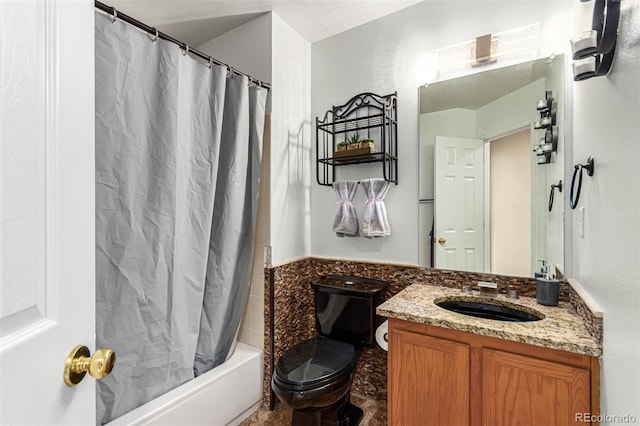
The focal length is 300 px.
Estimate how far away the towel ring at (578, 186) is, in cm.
123.1
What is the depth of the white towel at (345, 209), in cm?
207.6
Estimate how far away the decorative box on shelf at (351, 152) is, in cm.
198.0
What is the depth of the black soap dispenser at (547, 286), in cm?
142.3
